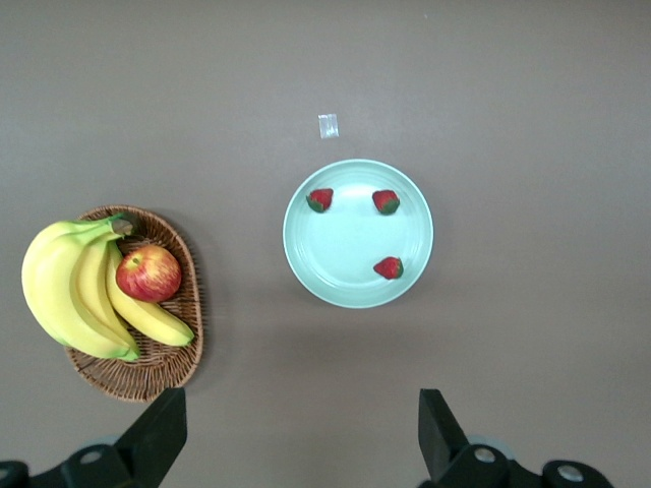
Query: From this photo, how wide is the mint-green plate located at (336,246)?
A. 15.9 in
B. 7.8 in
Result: B.
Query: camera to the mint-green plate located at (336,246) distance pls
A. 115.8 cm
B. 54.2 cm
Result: B.
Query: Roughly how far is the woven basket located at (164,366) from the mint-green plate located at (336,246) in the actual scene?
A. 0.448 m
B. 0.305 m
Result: B.
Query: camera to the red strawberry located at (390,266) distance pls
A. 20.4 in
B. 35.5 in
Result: A.
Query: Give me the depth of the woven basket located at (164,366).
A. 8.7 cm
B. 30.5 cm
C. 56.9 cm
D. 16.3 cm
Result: C.
